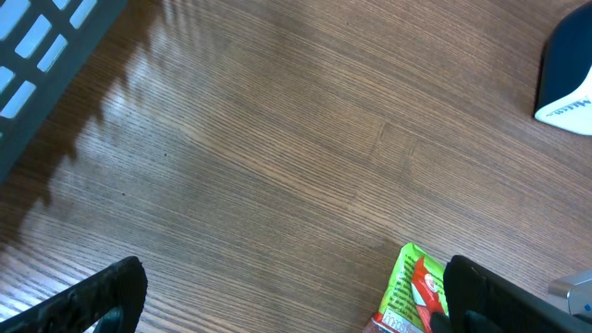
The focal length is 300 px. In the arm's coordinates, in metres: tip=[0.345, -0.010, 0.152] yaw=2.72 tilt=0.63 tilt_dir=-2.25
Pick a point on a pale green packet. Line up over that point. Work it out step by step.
Pale green packet: pixel (398, 310)
Where the gripper would land: (260, 234)
Gap right in the image ≈ 0.113 m
Gap up in the image ≈ -0.060 m
Image right, in the arm's axes = (cos(yaw), sin(yaw)) = (cos(2.72), sin(2.72)) = (-0.912, 0.409)
Image up, in the arm's axes = (-sin(yaw), cos(yaw)) = (-0.409, -0.912)
Move = gap right × image right + gap up × image up = 0.113 × (-0.912, 0.409) + (-0.060) × (-0.409, -0.912) = (-0.079, 0.101) m
Goal = tip + move = (0.345, -0.010) + (-0.079, 0.101) = (0.266, 0.091) m
Distance to move = √((-0.079)² + 0.101²) = 0.128 m
Already lined up (within 0.02 m)? 0.128 ≥ 0.02, so no
